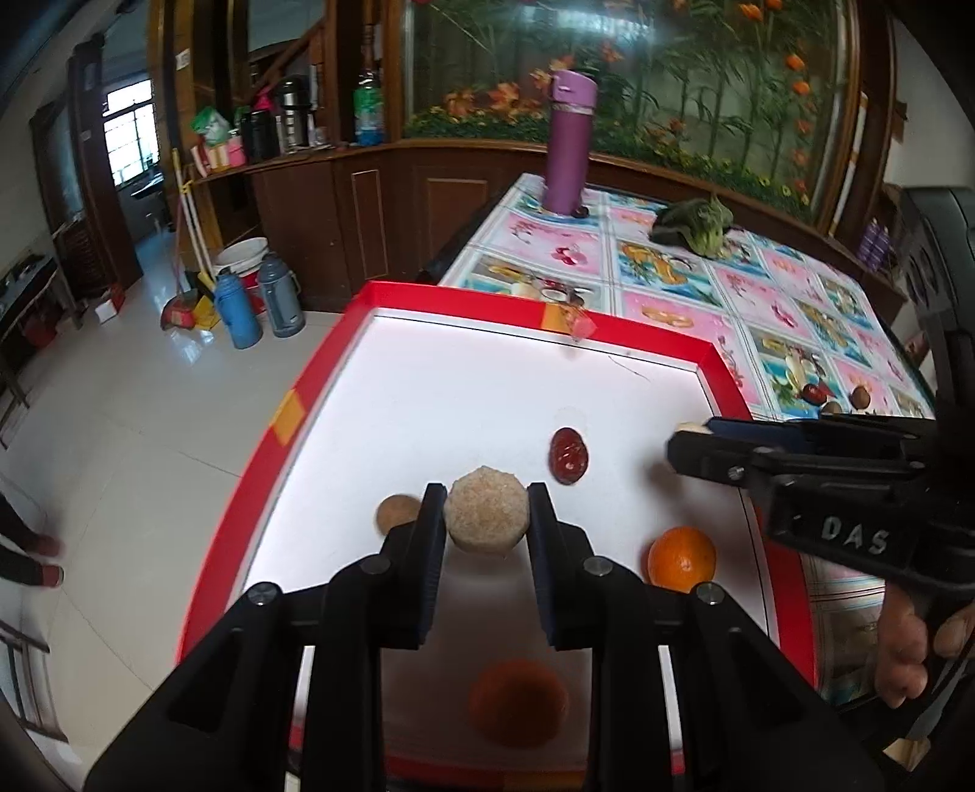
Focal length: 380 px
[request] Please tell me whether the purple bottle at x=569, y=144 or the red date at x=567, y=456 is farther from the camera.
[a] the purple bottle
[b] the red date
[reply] [a] the purple bottle
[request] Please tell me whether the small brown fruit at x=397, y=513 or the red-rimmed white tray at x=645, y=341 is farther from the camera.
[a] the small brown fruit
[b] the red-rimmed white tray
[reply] [b] the red-rimmed white tray
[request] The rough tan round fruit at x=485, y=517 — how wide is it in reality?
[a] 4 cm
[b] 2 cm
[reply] [b] 2 cm
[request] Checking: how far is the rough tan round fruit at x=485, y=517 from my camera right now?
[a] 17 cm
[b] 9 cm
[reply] [b] 9 cm
